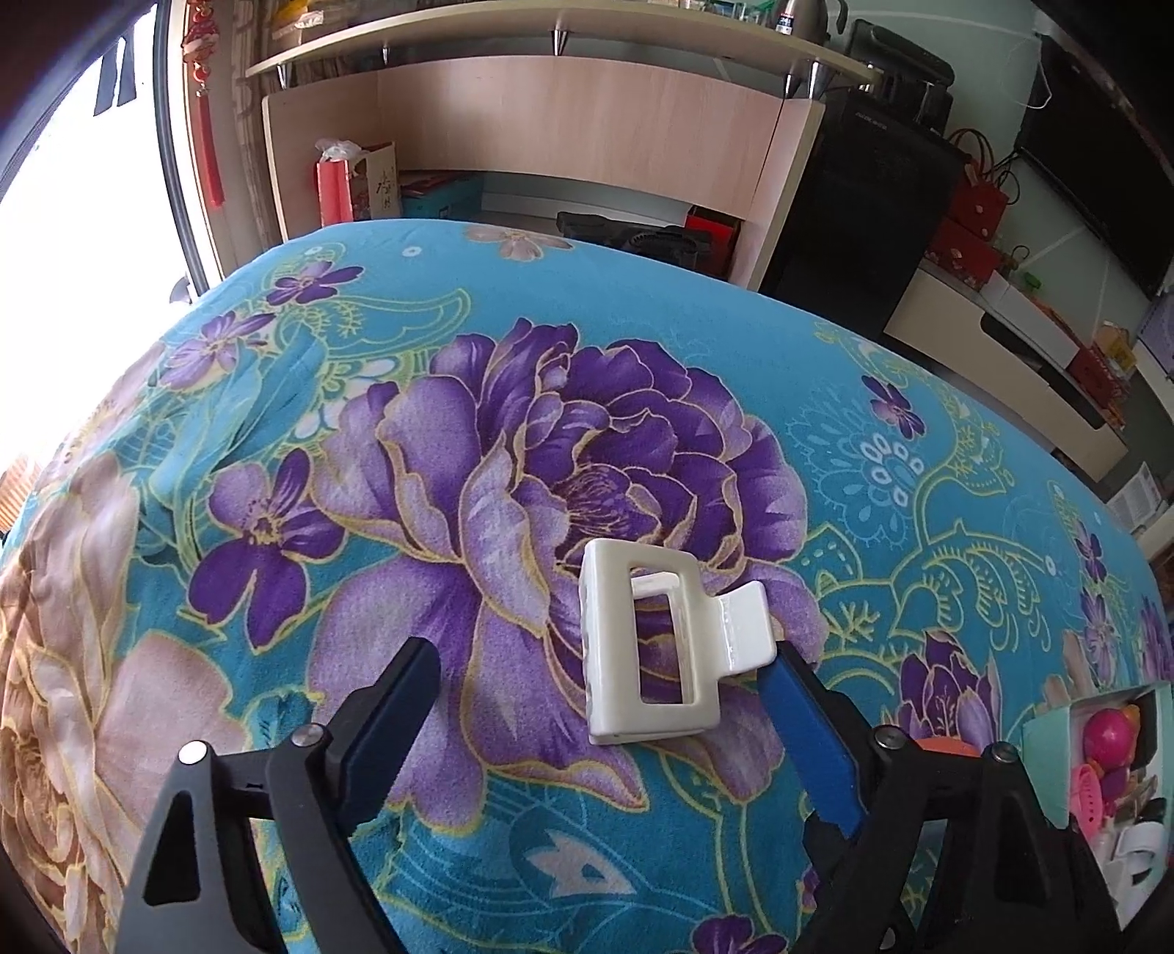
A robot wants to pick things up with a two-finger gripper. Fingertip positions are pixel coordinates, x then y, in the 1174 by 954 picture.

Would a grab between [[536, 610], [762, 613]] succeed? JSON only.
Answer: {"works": true}

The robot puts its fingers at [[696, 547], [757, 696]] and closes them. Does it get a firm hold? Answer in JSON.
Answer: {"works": true}

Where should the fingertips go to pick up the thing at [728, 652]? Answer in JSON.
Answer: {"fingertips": [[612, 531], [647, 790]]}

